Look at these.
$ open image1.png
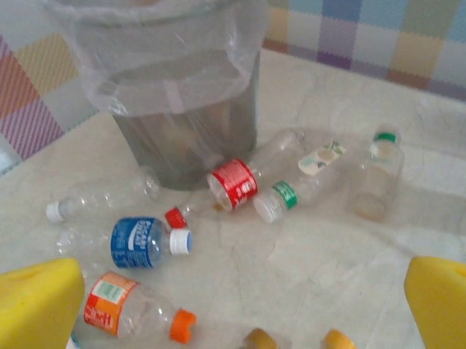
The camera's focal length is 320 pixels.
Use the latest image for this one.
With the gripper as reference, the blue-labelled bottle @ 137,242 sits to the left.
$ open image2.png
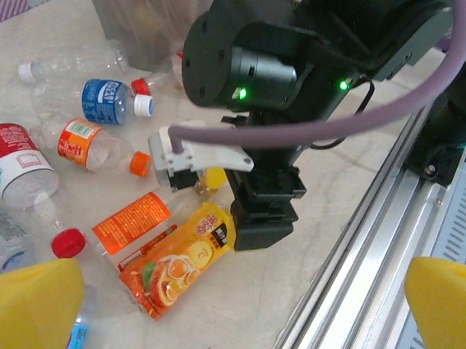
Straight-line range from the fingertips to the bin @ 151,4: 17.6 in.
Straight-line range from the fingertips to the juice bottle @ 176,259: 10.0 in.
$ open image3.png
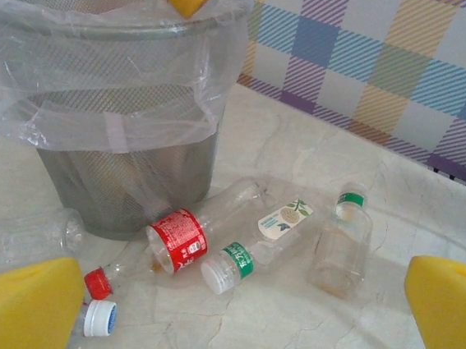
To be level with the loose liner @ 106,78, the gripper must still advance 6.5 in.
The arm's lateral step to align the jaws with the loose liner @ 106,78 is 3.8 in left.
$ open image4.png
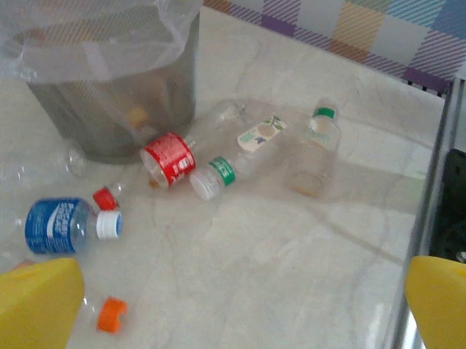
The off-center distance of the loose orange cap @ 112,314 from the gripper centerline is 4.9 in left.
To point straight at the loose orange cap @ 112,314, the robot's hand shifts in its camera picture down.
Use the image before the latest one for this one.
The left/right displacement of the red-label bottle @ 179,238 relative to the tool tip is 2.7 in left.
